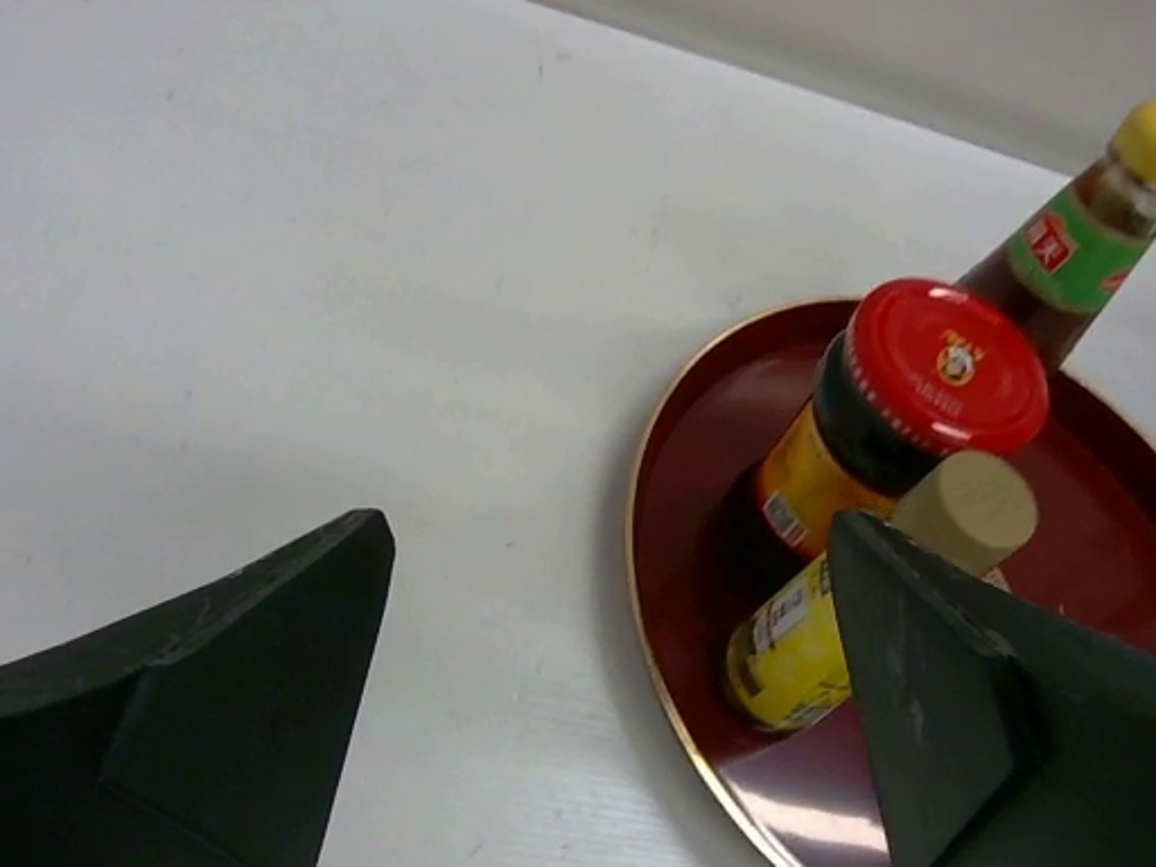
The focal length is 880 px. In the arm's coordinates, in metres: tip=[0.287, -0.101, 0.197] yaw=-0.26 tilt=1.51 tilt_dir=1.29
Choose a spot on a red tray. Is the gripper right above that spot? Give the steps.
Red tray: at (1148, 556)
Going straight down, the gripper lands at: (459, 794)
Gap right in the image ≈ 0.320 m
Gap up in the image ≈ 0.128 m
Image right, in the arm's axes = (cos(yaw), sin(yaw)) = (cos(-0.26), sin(-0.26)) = (0.966, -0.257)
Image up, in the arm's axes = (-sin(yaw), cos(yaw)) = (0.257, 0.966)
Move = gap right × image right + gap up × image up = 0.320 × (0.966, -0.257) + 0.128 × (0.257, 0.966) = (0.342, 0.041) m
Goal = tip + move = (0.287, -0.101) + (0.342, 0.041) = (0.629, -0.060) m
Distance to move = √(0.342² + 0.041²) = 0.344 m
Lined up (within 0.02 m)? 0.344 ≥ 0.02, so no
